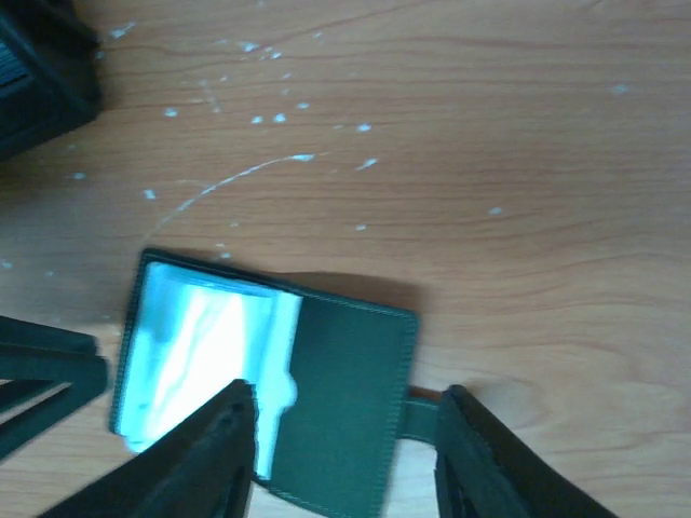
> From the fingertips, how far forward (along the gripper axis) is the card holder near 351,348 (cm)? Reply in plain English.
Along the gripper's pointing direction, the card holder near 351,348 lies ahead of the fingertips by 8.9 cm.
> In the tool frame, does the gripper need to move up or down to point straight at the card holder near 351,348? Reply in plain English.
To aim directly at the card holder near 351,348, the end effector must shift, in its own frame, down.
